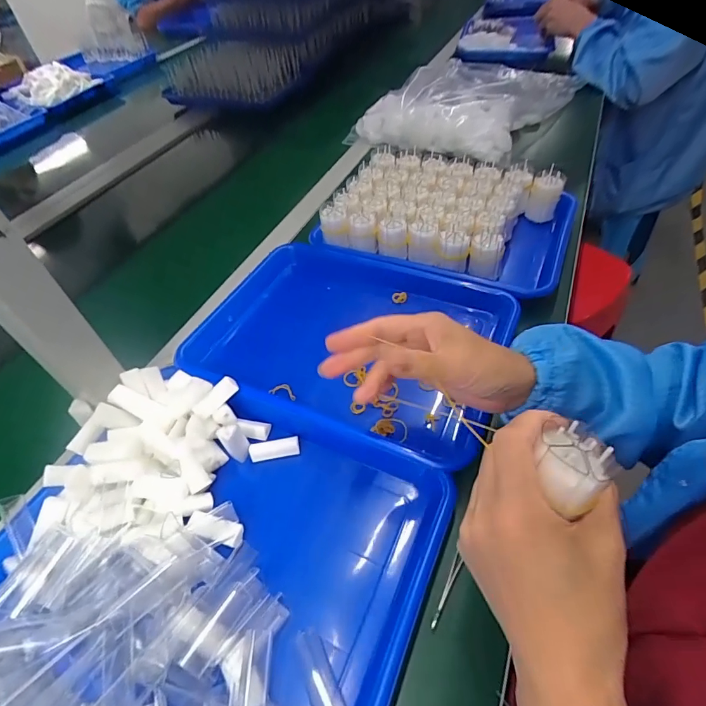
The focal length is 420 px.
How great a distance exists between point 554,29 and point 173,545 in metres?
1.451

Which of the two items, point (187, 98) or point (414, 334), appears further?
point (187, 98)

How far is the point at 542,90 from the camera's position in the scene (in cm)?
92.0

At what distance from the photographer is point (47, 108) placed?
3.528ft

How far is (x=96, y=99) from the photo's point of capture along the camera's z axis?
122.7cm

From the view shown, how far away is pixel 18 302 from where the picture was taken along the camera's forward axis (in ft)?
1.049

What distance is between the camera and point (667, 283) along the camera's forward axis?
173.1cm

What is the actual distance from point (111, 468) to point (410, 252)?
1.399ft

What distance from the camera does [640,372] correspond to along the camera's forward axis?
0.327 m

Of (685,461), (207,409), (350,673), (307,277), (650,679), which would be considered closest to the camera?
(650,679)

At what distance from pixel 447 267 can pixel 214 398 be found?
1.057 ft

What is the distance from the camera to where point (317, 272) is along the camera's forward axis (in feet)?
1.884

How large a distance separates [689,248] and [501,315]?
1.738m

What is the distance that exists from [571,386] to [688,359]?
0.125 m

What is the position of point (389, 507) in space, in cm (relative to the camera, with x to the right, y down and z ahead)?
(3.2, 13.5, 37.3)

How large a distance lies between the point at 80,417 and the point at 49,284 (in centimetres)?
14.1

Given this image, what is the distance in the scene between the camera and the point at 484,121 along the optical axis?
761 millimetres

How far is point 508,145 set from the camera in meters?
0.767

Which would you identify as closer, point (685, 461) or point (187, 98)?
point (685, 461)

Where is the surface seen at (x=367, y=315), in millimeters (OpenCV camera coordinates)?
(19, -50, 562)

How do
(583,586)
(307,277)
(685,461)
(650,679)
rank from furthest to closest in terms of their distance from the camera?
(307,277) → (685,461) → (650,679) → (583,586)

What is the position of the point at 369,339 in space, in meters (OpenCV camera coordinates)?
(0.013, -0.011, 0.343)

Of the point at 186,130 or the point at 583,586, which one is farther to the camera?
the point at 186,130
